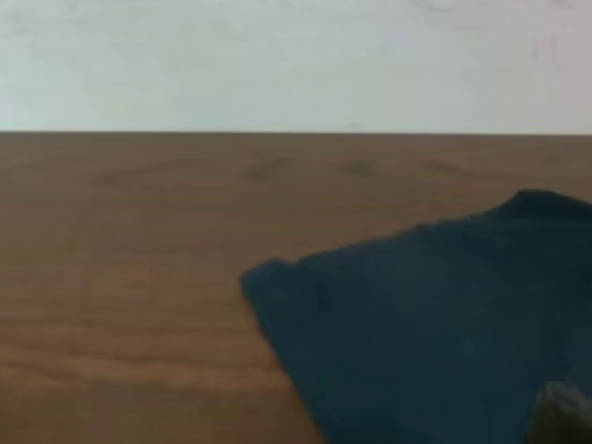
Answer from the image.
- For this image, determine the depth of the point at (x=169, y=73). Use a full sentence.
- Looking through the camera, the point at (x=169, y=73) is about 571 millimetres away.
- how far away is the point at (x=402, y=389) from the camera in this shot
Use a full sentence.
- Measured from the camera, the point at (x=402, y=389) is 322 millimetres away.
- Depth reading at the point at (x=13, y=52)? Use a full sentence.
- Relative to the camera, the point at (x=13, y=52) sits at a depth of 549 millimetres.
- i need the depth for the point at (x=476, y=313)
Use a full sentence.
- The point at (x=476, y=313) appears at a camera distance of 371 millimetres.
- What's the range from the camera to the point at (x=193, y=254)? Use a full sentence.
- The depth at the point at (x=193, y=254) is 424 millimetres.
